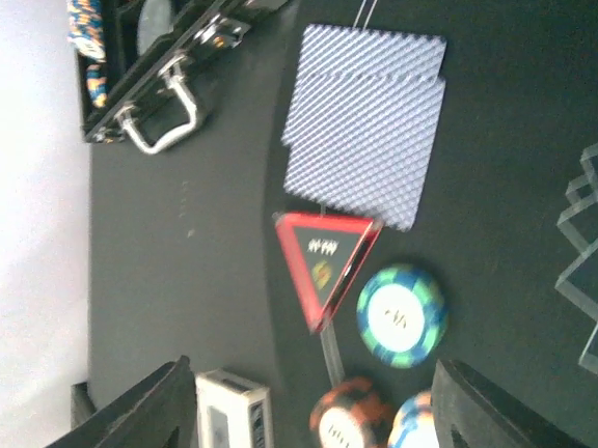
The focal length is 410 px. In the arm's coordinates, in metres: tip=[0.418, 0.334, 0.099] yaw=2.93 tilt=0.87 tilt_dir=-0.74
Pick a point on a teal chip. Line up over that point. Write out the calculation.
Teal chip: at (402, 313)
Going straight down, the gripper lands at: (479, 314)
Offset right in the picture ≈ -0.028 m
Offset up in the picture ≈ -0.002 m
Picture right, in the arm's axes = (cos(yaw), sin(yaw)) = (cos(2.93), sin(2.93)) = (-0.978, 0.210)
Picture up, in the arm's axes = (-sin(yaw), cos(yaw)) = (-0.210, -0.978)
Move = offset right × picture right + offset up × picture up = -0.028 × (-0.978, 0.210) + (-0.002) × (-0.210, -0.978) = (0.028, -0.004) m
Goal = tip + move = (0.418, 0.334) + (0.028, -0.004) = (0.446, 0.330) m
Distance to move = √(0.028² + (-0.004)²) = 0.028 m
Lined up to begin with (within 0.02 m)? 0.028 ≥ 0.02, so no
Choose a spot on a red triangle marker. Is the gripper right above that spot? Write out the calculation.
Red triangle marker: at (322, 260)
Going straight down, the gripper lands at: (479, 314)
Offset right in the picture ≈ -0.079 m
Offset up in the picture ≈ 0.016 m
Picture right, in the arm's axes = (cos(yaw), sin(yaw)) = (cos(2.93), sin(2.93)) = (-0.978, 0.210)
Picture up, in the arm's axes = (-sin(yaw), cos(yaw)) = (-0.210, -0.978)
Move = offset right × picture right + offset up × picture up = -0.079 × (-0.978, 0.210) + 0.016 × (-0.210, -0.978) = (0.074, -0.032) m
Goal = tip + move = (0.418, 0.334) + (0.074, -0.032) = (0.492, 0.302) m
Distance to move = √(0.074² + (-0.032)²) = 0.081 m
Lined up (within 0.02 m)? 0.081 ≥ 0.02, so no
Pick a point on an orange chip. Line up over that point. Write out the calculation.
Orange chip: at (346, 426)
Going straight down, the gripper lands at: (479, 314)
Offset right in the picture ≈ -0.055 m
Offset up in the picture ≈ -0.060 m
Picture right, in the arm's axes = (cos(yaw), sin(yaw)) = (cos(2.93), sin(2.93)) = (-0.978, 0.210)
Picture up, in the arm's axes = (-sin(yaw), cos(yaw)) = (-0.210, -0.978)
Move = offset right × picture right + offset up × picture up = -0.055 × (-0.978, 0.210) + (-0.060) × (-0.210, -0.978) = (0.066, 0.047) m
Goal = tip + move = (0.418, 0.334) + (0.066, 0.047) = (0.484, 0.381) m
Distance to move = √(0.066² + 0.047²) = 0.081 m
Lined up to begin with (within 0.02 m)? 0.081 ≥ 0.02, so no
